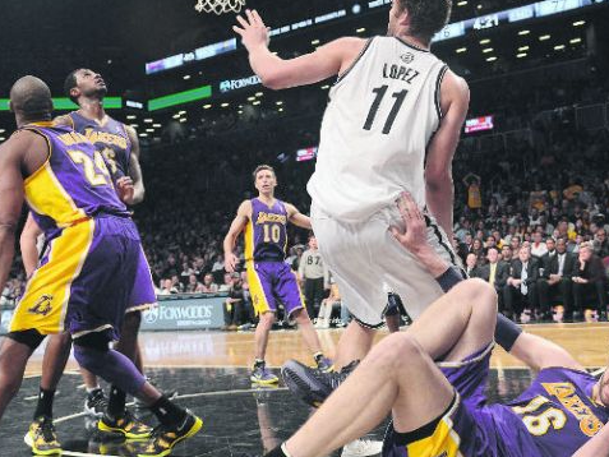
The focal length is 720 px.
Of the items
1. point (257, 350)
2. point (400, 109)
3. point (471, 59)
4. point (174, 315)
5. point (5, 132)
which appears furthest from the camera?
point (5, 132)

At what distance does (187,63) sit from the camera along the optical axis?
2949cm

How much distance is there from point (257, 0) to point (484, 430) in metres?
26.4

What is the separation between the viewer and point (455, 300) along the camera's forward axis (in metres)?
2.55

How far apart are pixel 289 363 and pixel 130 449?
4.30 ft

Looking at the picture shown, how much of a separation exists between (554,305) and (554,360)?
1030 cm

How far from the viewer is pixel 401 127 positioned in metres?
3.07

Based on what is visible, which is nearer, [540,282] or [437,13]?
[437,13]

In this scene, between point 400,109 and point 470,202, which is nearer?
point 400,109

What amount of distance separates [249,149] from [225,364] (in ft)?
72.9

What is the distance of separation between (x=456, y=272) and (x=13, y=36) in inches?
1196

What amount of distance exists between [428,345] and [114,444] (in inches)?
89.0

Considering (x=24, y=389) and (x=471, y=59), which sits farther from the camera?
(x=471, y=59)

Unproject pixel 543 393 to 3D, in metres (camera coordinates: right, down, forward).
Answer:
(0.88, 0.61, 2.63)

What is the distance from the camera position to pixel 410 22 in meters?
3.23

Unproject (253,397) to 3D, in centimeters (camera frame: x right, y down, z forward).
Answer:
(-39, 128, 537)

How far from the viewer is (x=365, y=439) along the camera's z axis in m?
3.58

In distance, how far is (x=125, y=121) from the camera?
1265 inches

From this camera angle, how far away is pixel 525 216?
17.7 metres

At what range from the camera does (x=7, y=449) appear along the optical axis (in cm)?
395

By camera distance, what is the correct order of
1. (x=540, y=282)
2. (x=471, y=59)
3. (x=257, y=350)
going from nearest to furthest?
(x=257, y=350), (x=540, y=282), (x=471, y=59)

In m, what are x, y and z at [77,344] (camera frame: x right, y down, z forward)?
(-1.17, 0.60, 3.67)

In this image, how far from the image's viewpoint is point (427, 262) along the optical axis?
2985 mm
